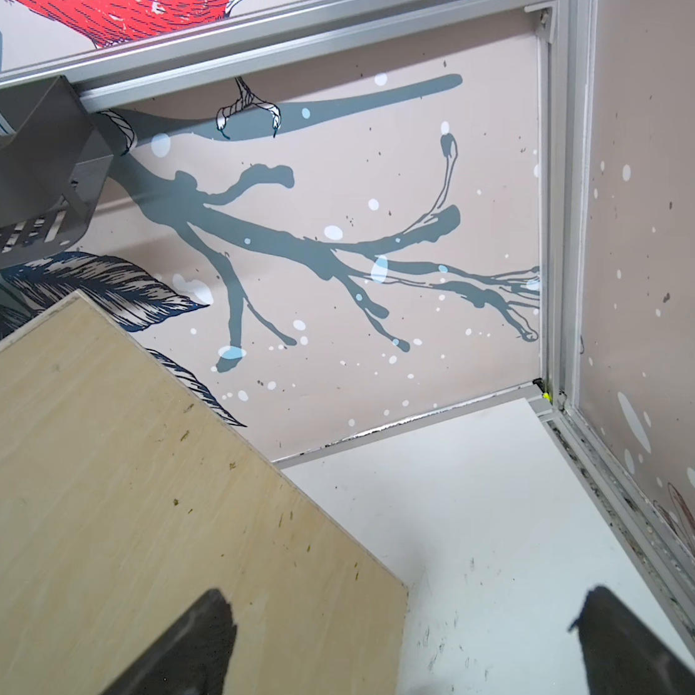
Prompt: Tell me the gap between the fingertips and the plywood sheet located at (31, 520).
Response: about 6.5 in

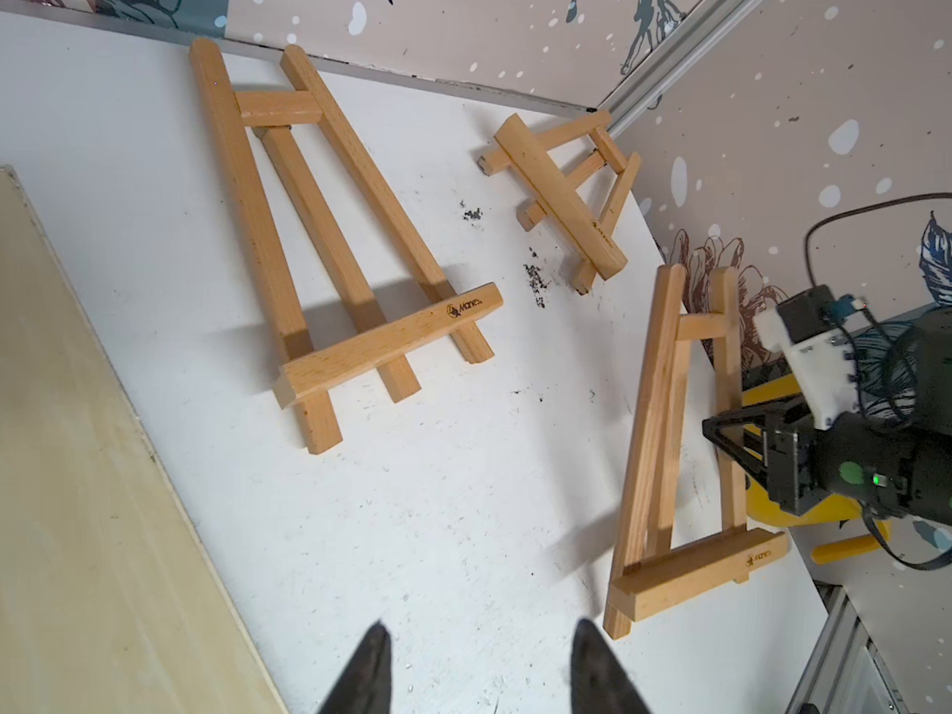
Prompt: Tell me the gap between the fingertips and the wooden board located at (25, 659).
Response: about 8.8 in

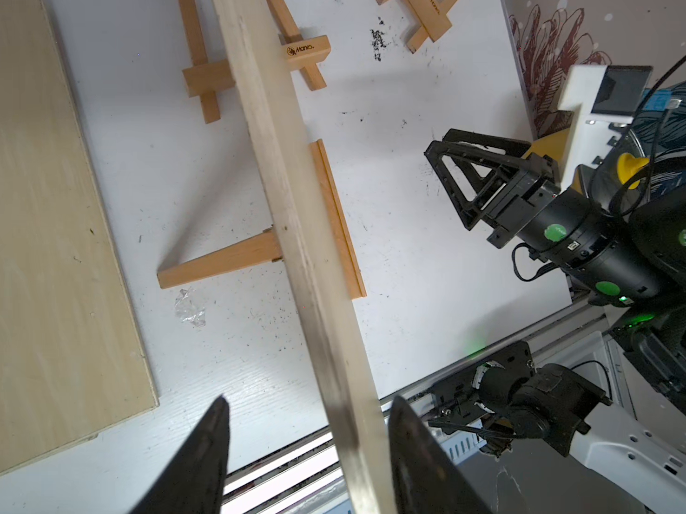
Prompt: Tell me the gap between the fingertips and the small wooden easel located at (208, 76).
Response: about 14.2 in

